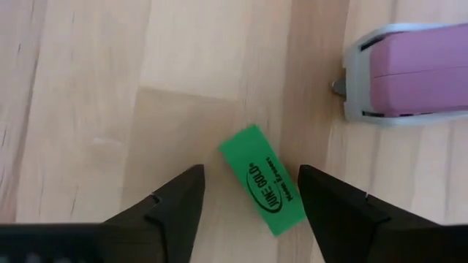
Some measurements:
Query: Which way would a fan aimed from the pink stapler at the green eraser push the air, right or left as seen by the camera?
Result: left
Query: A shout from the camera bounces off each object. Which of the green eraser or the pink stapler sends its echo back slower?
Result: the green eraser
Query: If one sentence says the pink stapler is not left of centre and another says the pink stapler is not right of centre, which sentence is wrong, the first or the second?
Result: the second
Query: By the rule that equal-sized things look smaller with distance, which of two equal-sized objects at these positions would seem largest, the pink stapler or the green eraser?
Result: the pink stapler
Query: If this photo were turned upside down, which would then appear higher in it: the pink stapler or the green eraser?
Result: the green eraser
